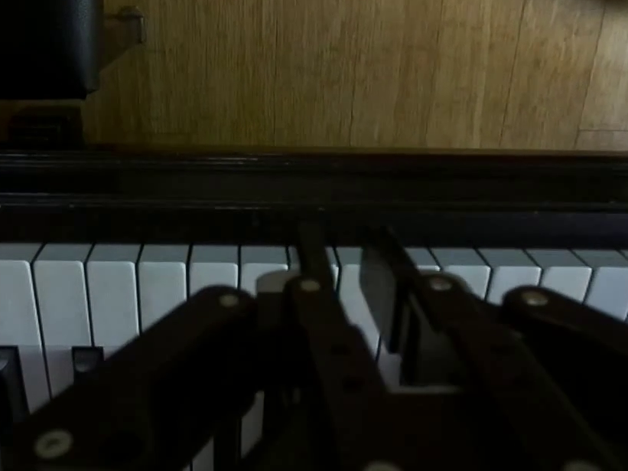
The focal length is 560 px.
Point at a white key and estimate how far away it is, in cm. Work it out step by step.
Location: (58, 266)
Edge pixels: (40, 320), (89, 320)
Apparent size = 89 - 40 = 49 px
Actual size ≈ 2.4 cm
Distance = focal length * actual size / apparent size = 560 * 2.4 / 49 = 27.4 cm
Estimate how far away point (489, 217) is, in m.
0.271
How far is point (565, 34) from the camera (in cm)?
93.7
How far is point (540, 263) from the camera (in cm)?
26.4
